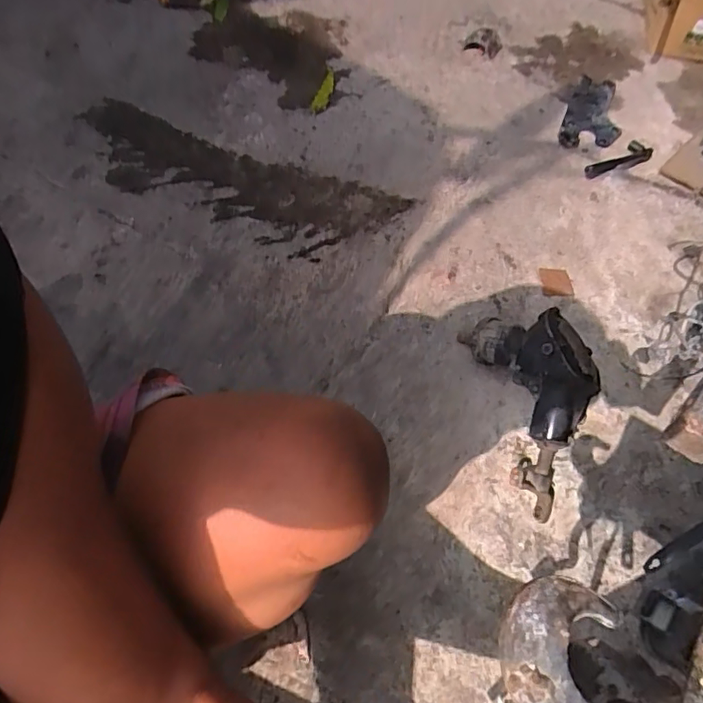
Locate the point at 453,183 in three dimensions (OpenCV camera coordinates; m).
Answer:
(0.191, -0.314, 0.986)

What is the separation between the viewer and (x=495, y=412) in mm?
721

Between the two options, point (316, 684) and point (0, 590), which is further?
point (316, 684)

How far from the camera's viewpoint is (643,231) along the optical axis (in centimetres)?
92.3

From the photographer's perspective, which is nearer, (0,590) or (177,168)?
(0,590)

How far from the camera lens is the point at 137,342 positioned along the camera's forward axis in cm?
77.8

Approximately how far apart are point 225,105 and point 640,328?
34.23 inches

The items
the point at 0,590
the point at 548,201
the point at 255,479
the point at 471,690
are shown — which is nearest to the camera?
the point at 0,590

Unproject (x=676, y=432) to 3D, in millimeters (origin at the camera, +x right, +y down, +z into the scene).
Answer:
(233, 58, 378)

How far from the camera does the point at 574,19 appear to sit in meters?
1.41

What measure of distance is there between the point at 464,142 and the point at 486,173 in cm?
12.9

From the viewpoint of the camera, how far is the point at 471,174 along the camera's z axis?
3.247 ft

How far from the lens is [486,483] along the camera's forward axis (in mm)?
673

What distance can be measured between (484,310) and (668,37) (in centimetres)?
107.7

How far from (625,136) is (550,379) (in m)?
0.77

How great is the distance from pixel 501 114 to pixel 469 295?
1.843 feet

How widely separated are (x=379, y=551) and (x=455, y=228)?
1.715 ft

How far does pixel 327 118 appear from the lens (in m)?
1.07

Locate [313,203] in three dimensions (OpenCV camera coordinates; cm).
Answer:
(-6.9, -26.6, 95.1)

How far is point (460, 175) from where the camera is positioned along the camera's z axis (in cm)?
100.5

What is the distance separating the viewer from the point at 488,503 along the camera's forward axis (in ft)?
2.17

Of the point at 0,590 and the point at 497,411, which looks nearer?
the point at 0,590

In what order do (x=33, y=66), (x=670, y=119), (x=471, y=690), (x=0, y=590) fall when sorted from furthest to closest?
(x=670, y=119), (x=33, y=66), (x=471, y=690), (x=0, y=590)
